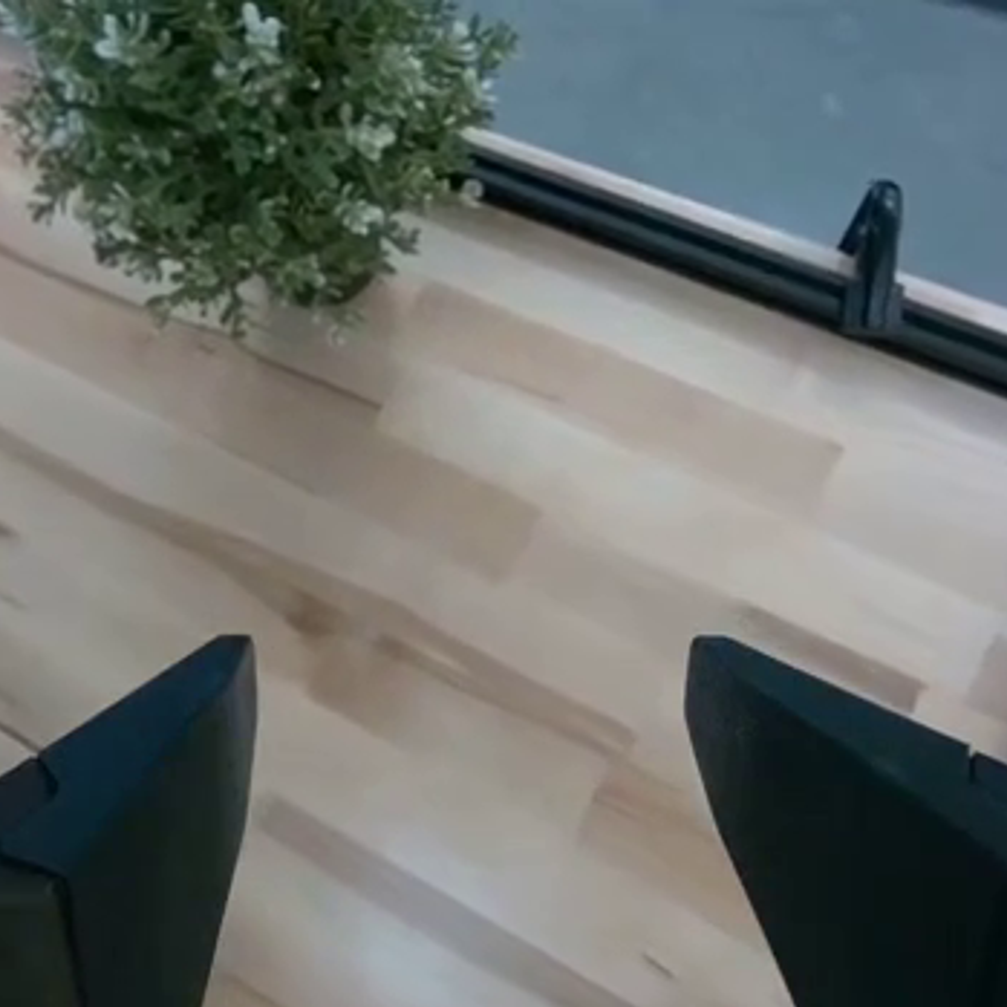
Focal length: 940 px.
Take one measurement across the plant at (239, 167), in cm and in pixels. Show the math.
Real size ≈ 17.5 cm
Opposite edges: (38, 167), (465, 167)
Apparent size = 465 − 38 = 427 px
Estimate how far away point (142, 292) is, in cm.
52.9
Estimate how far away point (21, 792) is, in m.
0.068
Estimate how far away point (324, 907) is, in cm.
41.4
